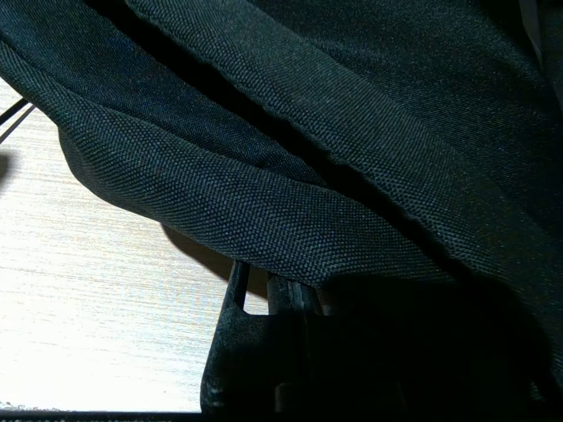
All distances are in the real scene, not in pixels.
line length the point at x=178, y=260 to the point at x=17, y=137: 6.2 inches.
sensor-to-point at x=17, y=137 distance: 10.3 inches.
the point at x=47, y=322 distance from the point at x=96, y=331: 1.1 inches.
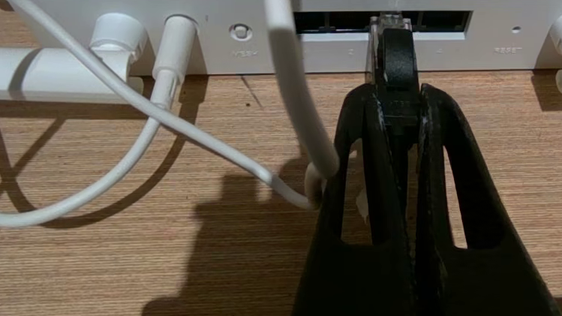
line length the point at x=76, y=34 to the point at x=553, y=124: 5.6 inches.
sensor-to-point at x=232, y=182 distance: 5.5 inches.
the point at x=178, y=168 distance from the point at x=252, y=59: 1.5 inches.
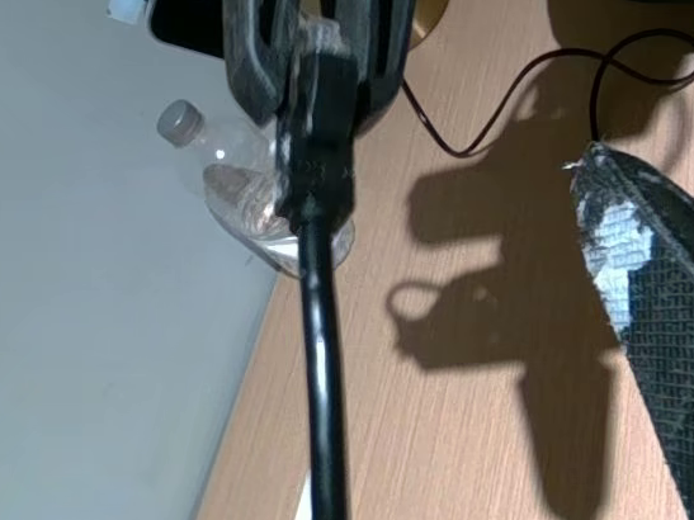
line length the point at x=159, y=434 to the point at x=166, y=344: 2.6 inches.
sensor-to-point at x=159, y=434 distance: 24.1 inches.
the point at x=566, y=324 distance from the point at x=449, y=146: 7.9 inches.
